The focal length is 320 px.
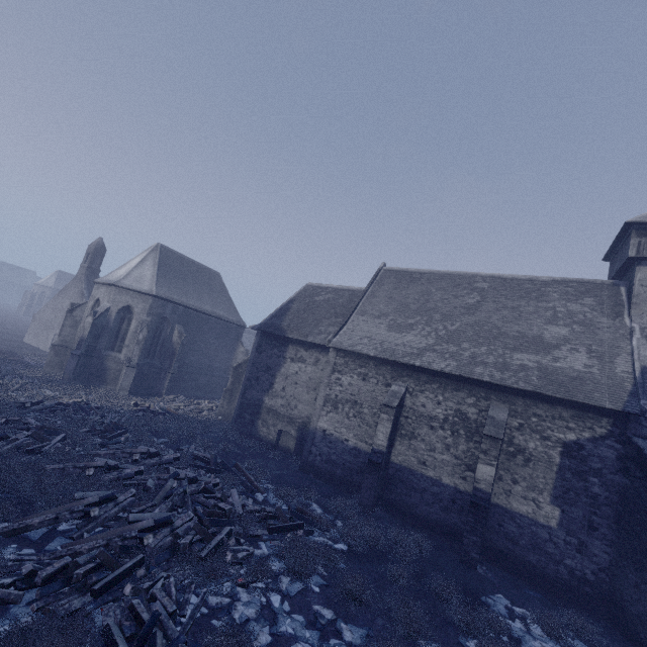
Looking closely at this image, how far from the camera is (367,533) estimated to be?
11.8 meters

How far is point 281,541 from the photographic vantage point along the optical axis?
10.2m

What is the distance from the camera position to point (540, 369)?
13570 millimetres

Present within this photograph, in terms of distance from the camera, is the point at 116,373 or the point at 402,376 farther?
the point at 116,373

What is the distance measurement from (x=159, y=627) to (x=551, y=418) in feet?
45.6

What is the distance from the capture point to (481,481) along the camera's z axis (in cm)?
1240

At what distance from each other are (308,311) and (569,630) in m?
17.9

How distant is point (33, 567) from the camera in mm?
6379

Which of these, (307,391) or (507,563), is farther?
(307,391)

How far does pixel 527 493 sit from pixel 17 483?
671 inches

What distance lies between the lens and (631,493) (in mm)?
10867

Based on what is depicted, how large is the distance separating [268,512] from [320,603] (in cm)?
361

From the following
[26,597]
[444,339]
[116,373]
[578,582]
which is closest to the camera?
[26,597]

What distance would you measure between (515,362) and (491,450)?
13.4 ft

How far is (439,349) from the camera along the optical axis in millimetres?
15875

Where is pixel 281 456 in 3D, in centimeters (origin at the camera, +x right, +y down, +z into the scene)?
(-248, 787, 1916)

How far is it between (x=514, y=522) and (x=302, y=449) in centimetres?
1052

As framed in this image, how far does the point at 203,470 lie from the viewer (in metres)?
13.2

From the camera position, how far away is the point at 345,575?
8.86 meters

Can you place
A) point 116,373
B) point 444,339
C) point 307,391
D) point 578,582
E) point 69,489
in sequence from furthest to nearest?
point 116,373
point 307,391
point 444,339
point 578,582
point 69,489

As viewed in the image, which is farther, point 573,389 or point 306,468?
point 306,468

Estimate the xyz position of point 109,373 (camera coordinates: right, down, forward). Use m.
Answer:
(-15.37, 3.60, 23.25)

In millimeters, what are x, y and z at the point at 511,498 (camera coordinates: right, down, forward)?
(7355, 6879, 12688)
